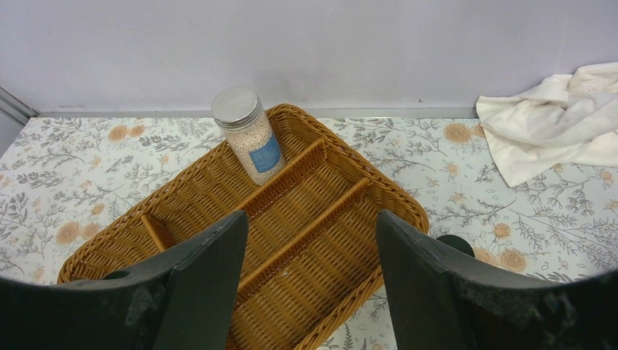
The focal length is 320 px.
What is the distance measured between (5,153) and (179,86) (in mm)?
393

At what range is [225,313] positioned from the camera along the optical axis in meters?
0.114

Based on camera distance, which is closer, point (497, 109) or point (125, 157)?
point (497, 109)

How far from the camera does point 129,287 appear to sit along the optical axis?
5.8 centimetres

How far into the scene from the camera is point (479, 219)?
1.369 ft

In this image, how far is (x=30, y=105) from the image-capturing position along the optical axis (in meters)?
0.676

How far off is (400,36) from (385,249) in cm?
38.8

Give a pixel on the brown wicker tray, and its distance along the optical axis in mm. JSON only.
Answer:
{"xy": [182, 197], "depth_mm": 463}

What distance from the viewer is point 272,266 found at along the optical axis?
382mm

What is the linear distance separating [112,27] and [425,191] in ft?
1.730

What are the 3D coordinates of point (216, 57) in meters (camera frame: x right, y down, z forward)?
(-0.153, -0.194, 0.502)

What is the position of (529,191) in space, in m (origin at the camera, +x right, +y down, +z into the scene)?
(0.296, 0.017, 0.426)

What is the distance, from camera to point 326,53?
1.549 feet

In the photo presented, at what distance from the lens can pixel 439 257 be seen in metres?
0.087

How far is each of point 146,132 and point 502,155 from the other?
607 millimetres

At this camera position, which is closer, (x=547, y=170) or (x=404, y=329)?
(x=404, y=329)

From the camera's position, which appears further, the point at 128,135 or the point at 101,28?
the point at 128,135

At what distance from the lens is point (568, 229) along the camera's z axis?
39.4 cm
